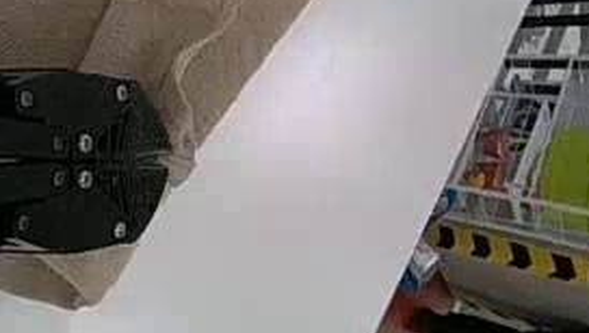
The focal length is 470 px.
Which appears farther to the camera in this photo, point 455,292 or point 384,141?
point 455,292

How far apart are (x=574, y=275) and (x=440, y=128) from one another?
1.86m

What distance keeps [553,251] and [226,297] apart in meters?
2.11

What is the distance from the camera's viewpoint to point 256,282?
0.37m

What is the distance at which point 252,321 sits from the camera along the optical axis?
0.37m

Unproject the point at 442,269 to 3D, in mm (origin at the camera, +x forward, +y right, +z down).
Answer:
(2735, 878, 609)

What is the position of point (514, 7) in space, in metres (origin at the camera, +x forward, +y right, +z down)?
(0.724, 0.352, -0.255)

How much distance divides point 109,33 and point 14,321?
152 mm

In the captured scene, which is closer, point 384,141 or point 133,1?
point 133,1

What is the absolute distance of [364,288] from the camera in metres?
0.49

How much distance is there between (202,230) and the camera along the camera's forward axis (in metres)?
0.32

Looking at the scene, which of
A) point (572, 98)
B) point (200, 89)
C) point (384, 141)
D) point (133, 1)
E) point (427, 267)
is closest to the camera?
point (133, 1)

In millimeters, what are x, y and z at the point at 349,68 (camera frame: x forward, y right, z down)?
(418, 50, -88)

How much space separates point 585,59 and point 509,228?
31.68 inches

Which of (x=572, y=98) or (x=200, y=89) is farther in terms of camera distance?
(x=572, y=98)

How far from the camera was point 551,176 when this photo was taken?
1616 mm

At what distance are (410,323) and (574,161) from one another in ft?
4.34

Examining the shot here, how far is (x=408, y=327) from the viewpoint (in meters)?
2.51

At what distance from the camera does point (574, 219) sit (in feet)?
5.24

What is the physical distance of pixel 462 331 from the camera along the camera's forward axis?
249.4 centimetres

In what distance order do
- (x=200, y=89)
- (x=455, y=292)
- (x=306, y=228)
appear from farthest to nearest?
(x=455, y=292)
(x=306, y=228)
(x=200, y=89)

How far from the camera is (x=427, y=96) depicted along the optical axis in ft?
1.77

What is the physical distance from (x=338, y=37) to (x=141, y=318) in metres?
0.27
